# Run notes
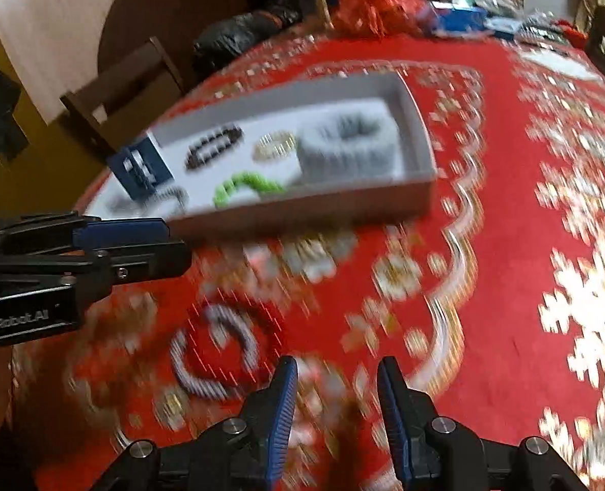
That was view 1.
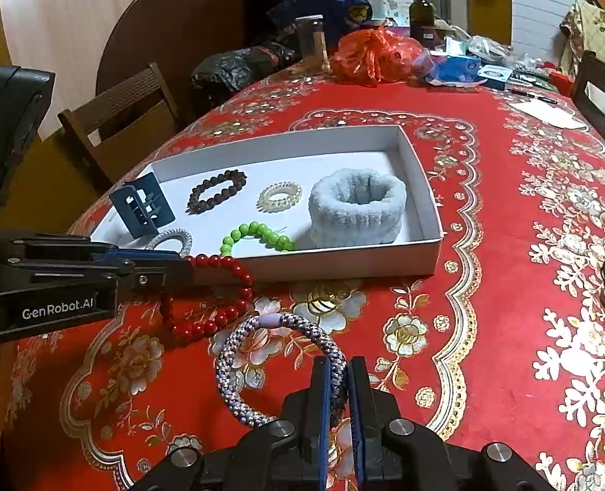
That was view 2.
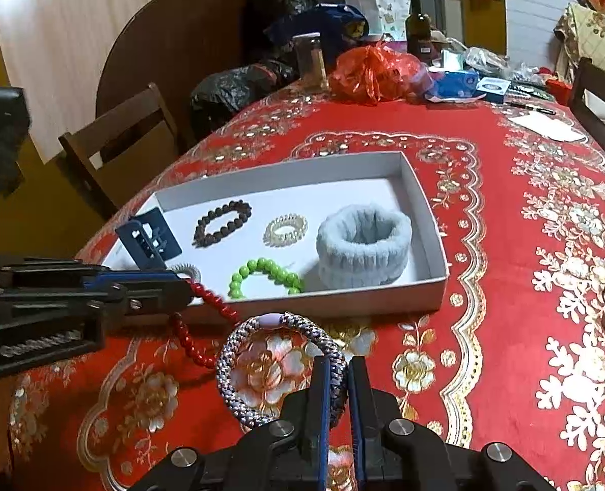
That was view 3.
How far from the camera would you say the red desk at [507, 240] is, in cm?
About 25.2 cm
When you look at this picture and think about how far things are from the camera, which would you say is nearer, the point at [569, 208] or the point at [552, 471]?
The point at [552, 471]
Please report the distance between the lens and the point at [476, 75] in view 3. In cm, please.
About 55.6 cm
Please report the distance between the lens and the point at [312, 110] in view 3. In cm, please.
About 66.4 cm
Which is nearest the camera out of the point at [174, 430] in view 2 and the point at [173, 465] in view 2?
The point at [173, 465] in view 2
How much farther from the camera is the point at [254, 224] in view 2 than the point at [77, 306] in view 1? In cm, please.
18.6 cm
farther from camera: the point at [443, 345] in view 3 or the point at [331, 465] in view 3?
The point at [443, 345] in view 3
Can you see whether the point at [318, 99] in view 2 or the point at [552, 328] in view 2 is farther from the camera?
The point at [318, 99] in view 2
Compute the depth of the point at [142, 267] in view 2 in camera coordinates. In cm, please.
About 15.5 cm
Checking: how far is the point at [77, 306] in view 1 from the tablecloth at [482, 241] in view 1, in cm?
About 21.4 cm
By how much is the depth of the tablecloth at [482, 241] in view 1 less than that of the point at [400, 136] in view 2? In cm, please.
15.8 cm
